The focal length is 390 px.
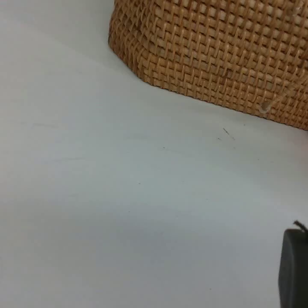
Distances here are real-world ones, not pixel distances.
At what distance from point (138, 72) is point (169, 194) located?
0.119m

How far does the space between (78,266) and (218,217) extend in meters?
0.095

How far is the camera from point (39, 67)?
304 millimetres

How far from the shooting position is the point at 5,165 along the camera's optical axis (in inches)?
9.27

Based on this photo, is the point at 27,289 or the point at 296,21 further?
the point at 296,21

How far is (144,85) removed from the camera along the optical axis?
326 mm

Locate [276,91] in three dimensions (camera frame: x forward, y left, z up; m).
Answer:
(0.305, -0.099, 0.051)

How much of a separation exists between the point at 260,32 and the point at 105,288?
0.203 meters

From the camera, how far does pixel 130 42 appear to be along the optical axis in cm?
32.2

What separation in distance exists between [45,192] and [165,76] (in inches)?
5.54

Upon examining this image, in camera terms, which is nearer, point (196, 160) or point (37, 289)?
point (37, 289)

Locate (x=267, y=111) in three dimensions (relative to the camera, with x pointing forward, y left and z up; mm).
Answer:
(313, -94, 35)

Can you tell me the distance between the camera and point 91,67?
32.3cm

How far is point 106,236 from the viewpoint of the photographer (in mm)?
221

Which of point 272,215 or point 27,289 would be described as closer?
point 27,289

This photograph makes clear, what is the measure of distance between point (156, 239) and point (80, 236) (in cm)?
4.3

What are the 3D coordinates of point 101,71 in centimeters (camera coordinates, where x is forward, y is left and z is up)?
(32.3, 4.3, 6.7)

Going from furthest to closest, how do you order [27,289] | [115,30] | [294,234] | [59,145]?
[115,30], [59,145], [27,289], [294,234]

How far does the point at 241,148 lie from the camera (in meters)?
0.305

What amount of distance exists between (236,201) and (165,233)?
63 millimetres

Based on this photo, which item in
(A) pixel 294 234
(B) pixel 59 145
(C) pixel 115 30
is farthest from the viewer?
(C) pixel 115 30

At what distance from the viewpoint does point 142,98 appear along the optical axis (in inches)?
12.37

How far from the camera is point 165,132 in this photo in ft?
0.965
